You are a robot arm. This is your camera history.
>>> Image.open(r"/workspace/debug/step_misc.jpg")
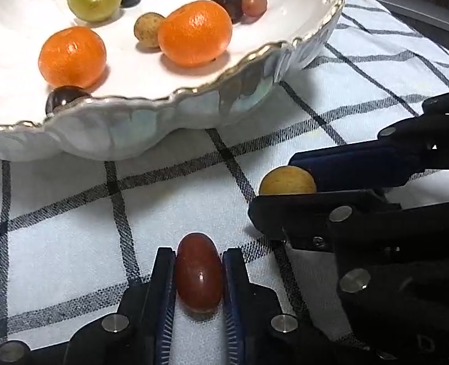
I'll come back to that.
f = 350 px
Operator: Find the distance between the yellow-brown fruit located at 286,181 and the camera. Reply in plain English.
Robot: The yellow-brown fruit located at 286,181 appears at a camera distance of 134 millimetres.
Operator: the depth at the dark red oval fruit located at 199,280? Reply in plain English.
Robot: The dark red oval fruit located at 199,280 has a depth from the camera of 112 millimetres.
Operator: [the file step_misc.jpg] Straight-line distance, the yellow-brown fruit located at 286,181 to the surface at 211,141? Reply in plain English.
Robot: Straight-line distance, the yellow-brown fruit located at 286,181 to the surface at 211,141: 62 millimetres.
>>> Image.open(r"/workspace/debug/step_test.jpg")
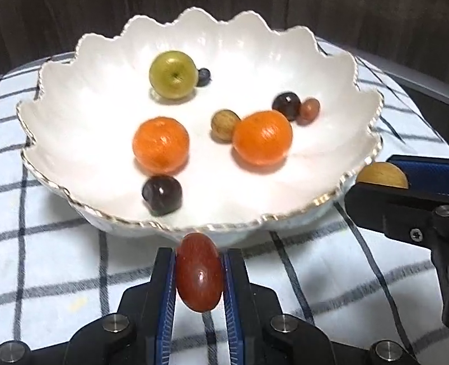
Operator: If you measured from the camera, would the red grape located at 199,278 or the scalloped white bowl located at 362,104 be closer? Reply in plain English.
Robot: Between the red grape located at 199,278 and the scalloped white bowl located at 362,104, the one closer to the camera is the red grape.
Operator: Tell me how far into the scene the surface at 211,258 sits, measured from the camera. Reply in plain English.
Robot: Relative to the camera, the surface at 211,258 sits at a depth of 120 millimetres.
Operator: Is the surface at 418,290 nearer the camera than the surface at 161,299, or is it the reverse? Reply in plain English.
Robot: Of the two, the surface at 418,290 and the surface at 161,299, the one nearest the camera is the surface at 161,299.
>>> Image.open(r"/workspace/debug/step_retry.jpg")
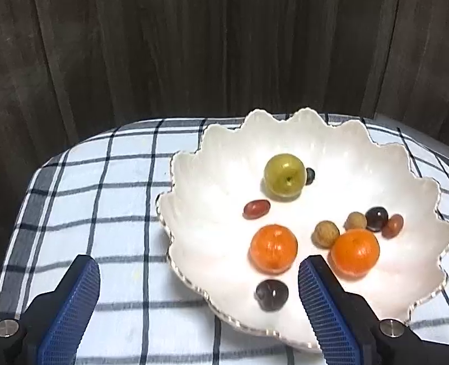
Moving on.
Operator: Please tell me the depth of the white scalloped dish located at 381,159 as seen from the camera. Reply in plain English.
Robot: The estimated depth of the white scalloped dish located at 381,159 from the camera is 374 millimetres.
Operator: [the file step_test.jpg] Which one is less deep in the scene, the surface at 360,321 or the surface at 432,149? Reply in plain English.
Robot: Of the surface at 360,321 and the surface at 432,149, the shallower in depth is the surface at 360,321.
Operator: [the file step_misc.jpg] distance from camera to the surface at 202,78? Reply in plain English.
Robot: The distance from the camera to the surface at 202,78 comes out to 204 millimetres.
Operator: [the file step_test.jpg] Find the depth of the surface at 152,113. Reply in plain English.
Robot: The distance between the lens and the surface at 152,113 is 321 millimetres.
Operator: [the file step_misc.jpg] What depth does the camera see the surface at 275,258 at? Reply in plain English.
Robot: From the lens, the surface at 275,258 is about 140 millimetres away.
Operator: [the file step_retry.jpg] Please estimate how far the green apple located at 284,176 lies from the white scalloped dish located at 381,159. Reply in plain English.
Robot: As the crow flies, the green apple located at 284,176 to the white scalloped dish located at 381,159 is 123 millimetres.
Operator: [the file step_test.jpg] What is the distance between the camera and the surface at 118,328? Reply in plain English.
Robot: Judging by eye, the surface at 118,328 is 77 millimetres from the camera.
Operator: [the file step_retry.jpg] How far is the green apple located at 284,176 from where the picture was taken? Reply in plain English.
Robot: The estimated depth of the green apple located at 284,176 from the camera is 364 millimetres.
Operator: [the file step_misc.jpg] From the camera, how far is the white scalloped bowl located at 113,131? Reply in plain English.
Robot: The distance between the lens and the white scalloped bowl located at 113,131 is 114 millimetres.
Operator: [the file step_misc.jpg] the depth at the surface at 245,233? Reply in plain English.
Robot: The surface at 245,233 sits 148 millimetres from the camera.
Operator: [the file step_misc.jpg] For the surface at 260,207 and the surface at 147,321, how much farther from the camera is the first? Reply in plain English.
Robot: How much farther the surface at 260,207 is than the surface at 147,321 from the camera: 48 millimetres.
